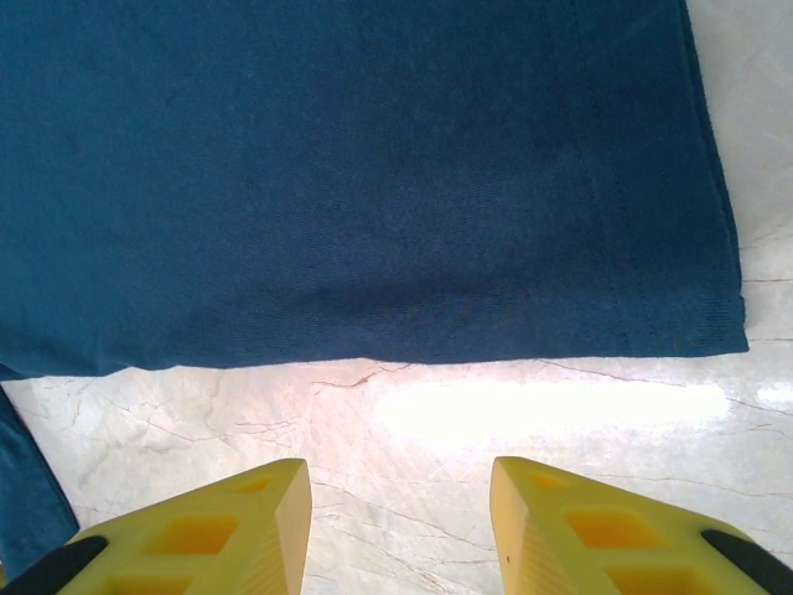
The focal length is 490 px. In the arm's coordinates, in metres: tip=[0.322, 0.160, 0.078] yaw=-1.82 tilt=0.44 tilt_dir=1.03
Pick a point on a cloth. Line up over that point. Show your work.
Cloth: at (274, 180)
Where the gripper would land: (486, 347)
Gap right in the image ≈ -0.073 m
Gap up in the image ≈ 0.048 m
Image right, in the arm's axes = (cos(yaw), sin(yaw)) = (cos(-1.82), sin(-1.82)) = (-0.247, -0.969)
Image up, in the arm's axes = (-sin(yaw), cos(yaw)) = (0.969, -0.247)
Move = gap right × image right + gap up × image up = -0.073 × (-0.247, -0.969) + 0.048 × (0.969, -0.247) = (0.065, 0.059) m
New position = tip + move = (0.322, 0.160) + (0.065, 0.059) = (0.387, 0.219) m
Length of the move = √(0.065² + 0.059²) = 0.088 m
Lined up to begin with (within 0.02 m)? 0.088 ≥ 0.02, so no
